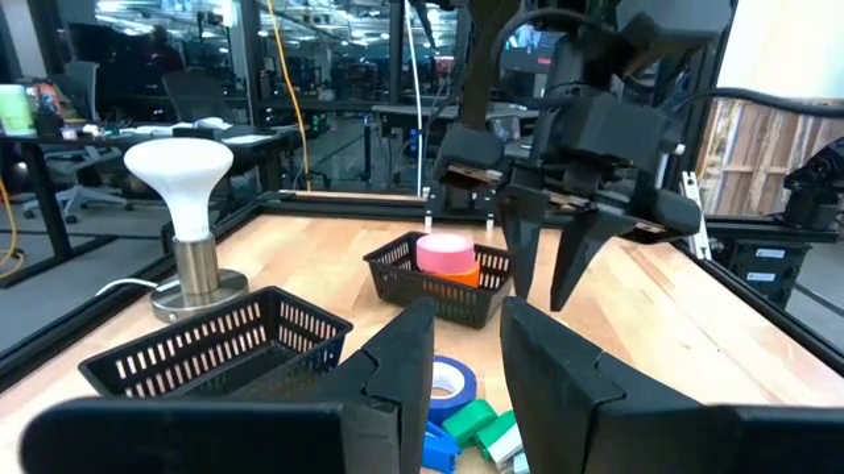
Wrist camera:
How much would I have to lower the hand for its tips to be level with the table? The tips are 19.0 centimetres up.
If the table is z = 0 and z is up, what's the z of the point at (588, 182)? It's 18.3 centimetres up.
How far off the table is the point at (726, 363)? Its height is 0.0 centimetres.
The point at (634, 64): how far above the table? Its height is 25.9 centimetres.
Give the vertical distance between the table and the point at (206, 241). Its height is 7.7 centimetres.
